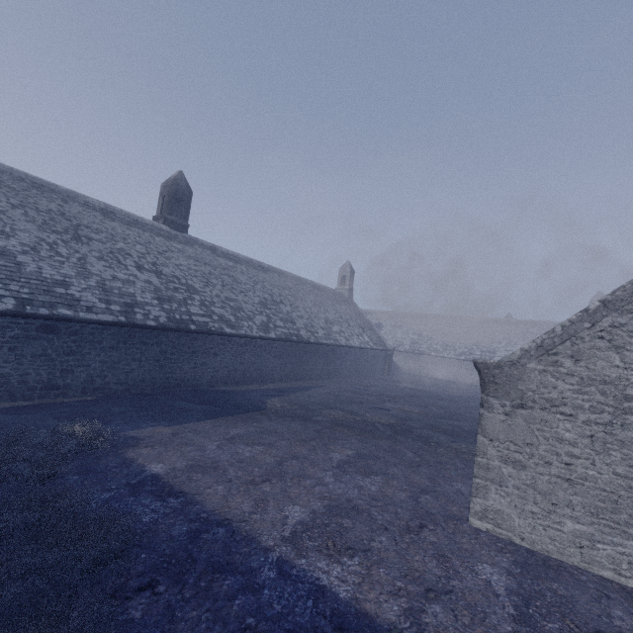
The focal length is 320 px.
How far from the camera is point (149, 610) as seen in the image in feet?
11.9

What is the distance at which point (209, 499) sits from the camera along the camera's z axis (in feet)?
19.8

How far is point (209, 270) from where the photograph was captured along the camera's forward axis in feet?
67.6

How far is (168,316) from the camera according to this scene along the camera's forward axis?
14.5 m

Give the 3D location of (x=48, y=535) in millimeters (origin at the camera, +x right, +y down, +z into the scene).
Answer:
(-3517, 2880, 4160)

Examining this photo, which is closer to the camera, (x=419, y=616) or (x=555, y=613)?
(x=419, y=616)

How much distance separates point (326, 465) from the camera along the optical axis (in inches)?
330

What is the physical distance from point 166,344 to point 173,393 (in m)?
2.19

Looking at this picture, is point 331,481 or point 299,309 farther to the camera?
point 299,309

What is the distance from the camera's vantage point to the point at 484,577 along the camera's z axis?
16.1 feet

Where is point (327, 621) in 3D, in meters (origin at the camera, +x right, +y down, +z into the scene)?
(0.14, 3.65, 3.78)

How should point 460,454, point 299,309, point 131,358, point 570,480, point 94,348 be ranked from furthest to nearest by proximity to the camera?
point 299,309, point 131,358, point 94,348, point 460,454, point 570,480

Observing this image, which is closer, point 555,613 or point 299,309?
point 555,613

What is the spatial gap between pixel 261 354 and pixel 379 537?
570 inches

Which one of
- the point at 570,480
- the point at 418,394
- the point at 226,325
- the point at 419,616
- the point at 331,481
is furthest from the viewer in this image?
the point at 418,394

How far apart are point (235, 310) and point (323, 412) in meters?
8.60

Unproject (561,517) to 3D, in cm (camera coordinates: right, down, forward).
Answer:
(437, 359, 565)

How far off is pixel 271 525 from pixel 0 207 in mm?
15625

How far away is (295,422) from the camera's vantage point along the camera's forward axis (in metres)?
12.0

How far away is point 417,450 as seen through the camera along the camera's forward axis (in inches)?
418

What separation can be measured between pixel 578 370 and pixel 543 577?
11.3ft

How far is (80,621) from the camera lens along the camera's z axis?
3.10 metres

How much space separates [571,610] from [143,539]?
623 centimetres
